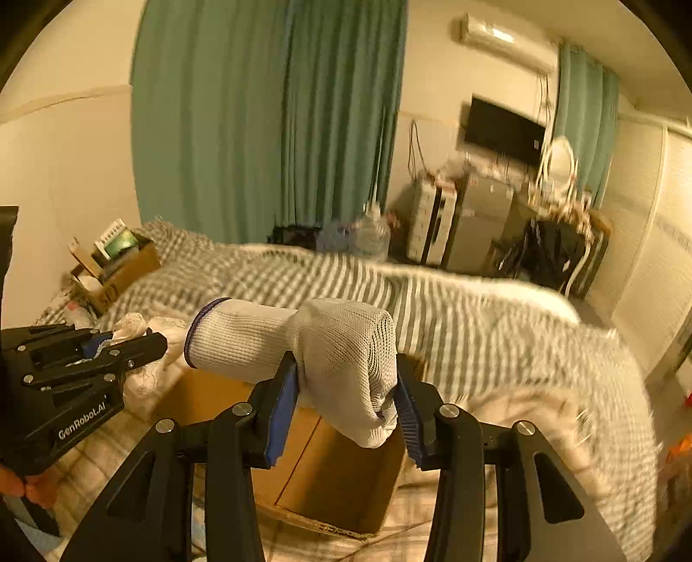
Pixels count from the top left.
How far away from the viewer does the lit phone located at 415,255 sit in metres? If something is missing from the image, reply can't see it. can't see it
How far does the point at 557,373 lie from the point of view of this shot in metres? Around 0.31 metres.
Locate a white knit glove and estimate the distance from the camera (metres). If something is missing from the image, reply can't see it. 329,350, 0.10 metres
